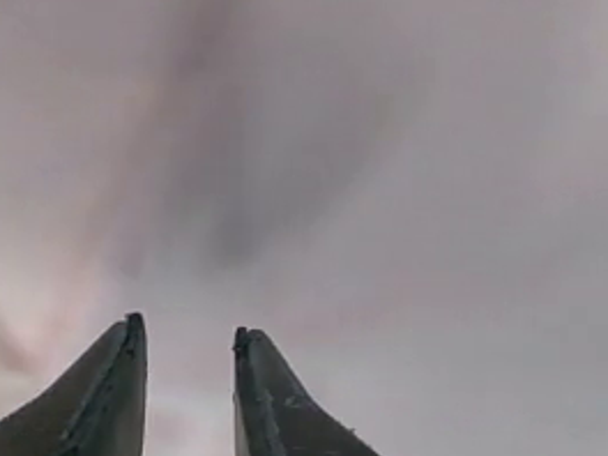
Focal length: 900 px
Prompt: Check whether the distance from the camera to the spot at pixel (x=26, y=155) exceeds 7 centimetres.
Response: Yes.

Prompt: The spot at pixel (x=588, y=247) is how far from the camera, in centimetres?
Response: 17.7 centimetres.

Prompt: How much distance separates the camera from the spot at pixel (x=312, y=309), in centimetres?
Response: 17.8 centimetres.

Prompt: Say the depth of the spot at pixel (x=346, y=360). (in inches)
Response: 7.3 inches.

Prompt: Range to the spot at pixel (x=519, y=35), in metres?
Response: 0.154 metres.

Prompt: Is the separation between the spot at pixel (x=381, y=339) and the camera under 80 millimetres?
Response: No.

